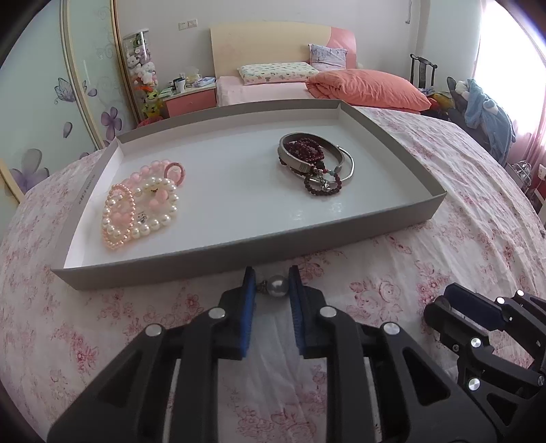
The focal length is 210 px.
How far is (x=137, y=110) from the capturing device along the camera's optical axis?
5.229ft

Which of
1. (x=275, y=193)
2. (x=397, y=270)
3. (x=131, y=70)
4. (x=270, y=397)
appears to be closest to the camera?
(x=270, y=397)

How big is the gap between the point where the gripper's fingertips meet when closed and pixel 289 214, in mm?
54

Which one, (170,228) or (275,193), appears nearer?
(170,228)

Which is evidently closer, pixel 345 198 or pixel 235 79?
pixel 345 198

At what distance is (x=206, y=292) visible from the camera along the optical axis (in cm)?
12.5

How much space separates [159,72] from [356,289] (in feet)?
7.516

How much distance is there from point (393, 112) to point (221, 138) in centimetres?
35.5

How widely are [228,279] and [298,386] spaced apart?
0.080 meters

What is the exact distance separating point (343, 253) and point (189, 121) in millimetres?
243

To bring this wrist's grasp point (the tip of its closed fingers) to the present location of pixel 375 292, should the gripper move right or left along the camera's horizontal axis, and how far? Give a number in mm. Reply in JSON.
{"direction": "right", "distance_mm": 69}

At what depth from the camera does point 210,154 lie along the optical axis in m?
0.219

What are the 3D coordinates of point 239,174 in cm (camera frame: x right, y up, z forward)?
(-3.1, 4.5, 19.4)

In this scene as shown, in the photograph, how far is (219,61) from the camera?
1.483 metres

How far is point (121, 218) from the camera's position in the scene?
146 millimetres

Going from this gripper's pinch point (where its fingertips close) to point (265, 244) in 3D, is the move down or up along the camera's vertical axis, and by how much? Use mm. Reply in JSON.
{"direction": "up", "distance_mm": 23}

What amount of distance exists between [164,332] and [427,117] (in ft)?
1.951

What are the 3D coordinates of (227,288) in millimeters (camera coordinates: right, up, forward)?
(-28, -42, 127)

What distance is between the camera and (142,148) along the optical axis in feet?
0.770

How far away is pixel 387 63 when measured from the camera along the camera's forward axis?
178.6cm

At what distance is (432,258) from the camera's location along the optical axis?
134mm

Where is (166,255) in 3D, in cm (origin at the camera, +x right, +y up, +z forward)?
(-5.6, -1.8, 10.1)

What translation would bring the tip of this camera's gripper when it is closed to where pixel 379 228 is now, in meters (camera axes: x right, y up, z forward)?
(0.077, 0.030, 0.005)

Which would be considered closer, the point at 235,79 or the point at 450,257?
the point at 450,257

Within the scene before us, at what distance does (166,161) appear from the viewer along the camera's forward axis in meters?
0.197

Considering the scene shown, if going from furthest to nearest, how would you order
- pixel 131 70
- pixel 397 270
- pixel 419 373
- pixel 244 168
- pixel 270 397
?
pixel 131 70
pixel 244 168
pixel 397 270
pixel 270 397
pixel 419 373

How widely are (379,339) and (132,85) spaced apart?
2.271 metres
